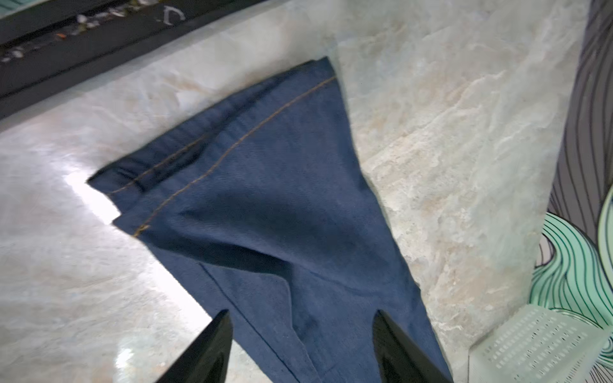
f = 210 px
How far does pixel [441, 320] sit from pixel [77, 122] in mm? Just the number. 503
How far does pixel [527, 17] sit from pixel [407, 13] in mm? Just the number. 152
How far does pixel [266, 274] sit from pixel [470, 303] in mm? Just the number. 409
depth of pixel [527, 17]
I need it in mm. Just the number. 213
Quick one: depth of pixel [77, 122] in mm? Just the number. 121
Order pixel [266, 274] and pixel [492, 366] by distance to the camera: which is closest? pixel [266, 274]
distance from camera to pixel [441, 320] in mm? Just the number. 368
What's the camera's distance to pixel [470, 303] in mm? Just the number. 388
